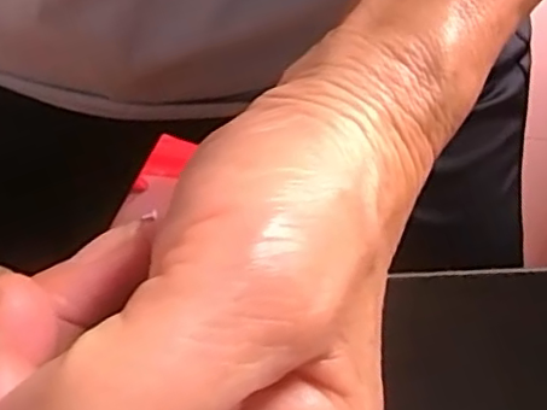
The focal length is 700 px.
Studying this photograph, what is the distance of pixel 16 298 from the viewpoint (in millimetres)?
134

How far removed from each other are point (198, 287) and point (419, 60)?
0.076 metres

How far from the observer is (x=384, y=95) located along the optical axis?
0.475 ft

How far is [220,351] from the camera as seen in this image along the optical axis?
100 millimetres

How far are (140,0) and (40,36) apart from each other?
42 mm

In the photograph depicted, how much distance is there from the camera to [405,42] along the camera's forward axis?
0.149m

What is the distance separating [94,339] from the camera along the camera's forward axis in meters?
0.101

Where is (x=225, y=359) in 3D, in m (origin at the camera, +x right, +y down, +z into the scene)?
(-0.006, 0.021, 0.100)

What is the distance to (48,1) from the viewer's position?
249mm

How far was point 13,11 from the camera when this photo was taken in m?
0.261

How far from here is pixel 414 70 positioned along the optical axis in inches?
5.80

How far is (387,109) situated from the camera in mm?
145

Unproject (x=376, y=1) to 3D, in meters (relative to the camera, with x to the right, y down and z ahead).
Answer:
(0.025, -0.049, 0.163)

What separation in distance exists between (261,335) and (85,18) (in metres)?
0.185

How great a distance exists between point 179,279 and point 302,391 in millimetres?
30

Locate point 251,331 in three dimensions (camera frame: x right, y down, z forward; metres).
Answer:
(-0.003, 0.018, 0.101)
